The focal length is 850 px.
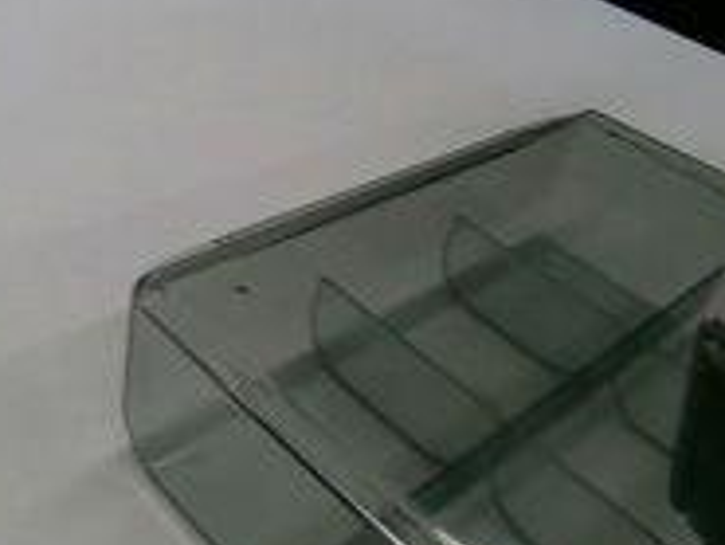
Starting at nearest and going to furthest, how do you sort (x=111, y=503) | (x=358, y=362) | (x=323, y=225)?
(x=111, y=503), (x=323, y=225), (x=358, y=362)

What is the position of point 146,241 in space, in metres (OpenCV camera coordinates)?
(-0.066, -0.010, 0.256)

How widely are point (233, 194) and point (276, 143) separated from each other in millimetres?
43

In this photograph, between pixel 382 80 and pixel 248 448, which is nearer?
pixel 248 448

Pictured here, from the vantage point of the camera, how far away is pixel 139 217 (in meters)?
0.264

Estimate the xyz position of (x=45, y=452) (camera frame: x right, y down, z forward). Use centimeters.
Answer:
(-7.2, 4.1, 18.3)

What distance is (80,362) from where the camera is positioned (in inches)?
8.17

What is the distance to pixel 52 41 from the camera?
0.345 metres

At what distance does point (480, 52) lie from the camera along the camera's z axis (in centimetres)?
44.7

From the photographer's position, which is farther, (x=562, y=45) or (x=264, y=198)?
(x=562, y=45)

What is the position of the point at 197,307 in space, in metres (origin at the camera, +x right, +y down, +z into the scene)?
(-0.036, 0.008, 0.181)

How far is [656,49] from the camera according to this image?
0.514 m

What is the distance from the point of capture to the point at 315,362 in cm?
23.0

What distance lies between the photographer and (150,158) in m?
0.294

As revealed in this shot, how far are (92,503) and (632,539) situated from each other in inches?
5.04

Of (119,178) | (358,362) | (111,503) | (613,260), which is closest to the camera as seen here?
(111,503)

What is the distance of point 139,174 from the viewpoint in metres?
0.283

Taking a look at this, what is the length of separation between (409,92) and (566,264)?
0.126m

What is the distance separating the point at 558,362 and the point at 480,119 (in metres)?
0.156

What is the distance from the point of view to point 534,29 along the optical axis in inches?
19.43

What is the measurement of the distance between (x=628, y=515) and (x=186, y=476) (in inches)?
4.41
